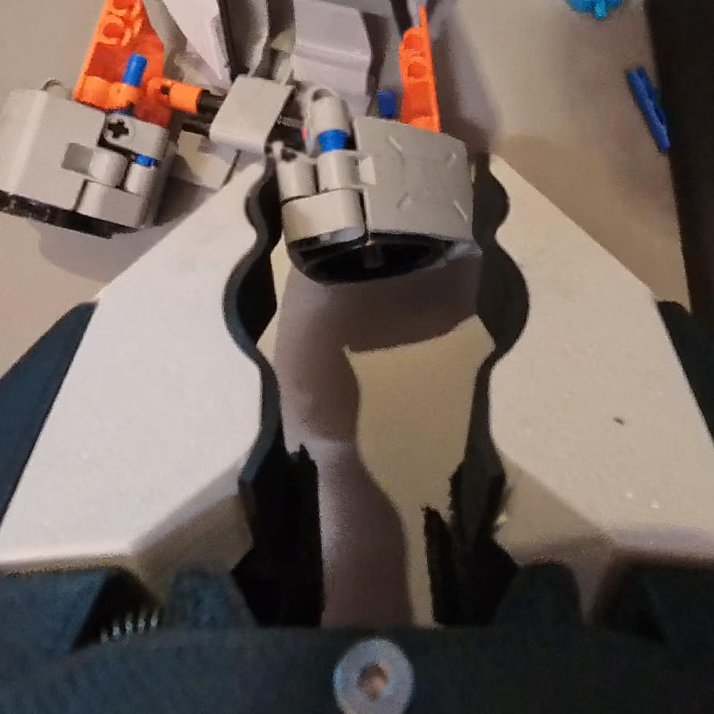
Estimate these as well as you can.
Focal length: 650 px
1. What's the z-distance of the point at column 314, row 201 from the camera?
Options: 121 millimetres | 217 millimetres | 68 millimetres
121 millimetres
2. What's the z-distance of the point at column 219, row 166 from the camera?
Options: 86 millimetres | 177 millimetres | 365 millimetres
177 millimetres
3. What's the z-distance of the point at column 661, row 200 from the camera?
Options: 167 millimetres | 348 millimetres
167 millimetres
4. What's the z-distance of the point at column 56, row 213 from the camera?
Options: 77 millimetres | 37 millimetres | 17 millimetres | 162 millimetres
162 millimetres
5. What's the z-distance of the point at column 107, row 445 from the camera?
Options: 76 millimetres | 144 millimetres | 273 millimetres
76 millimetres
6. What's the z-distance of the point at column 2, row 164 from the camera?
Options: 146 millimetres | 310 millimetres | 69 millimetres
146 millimetres
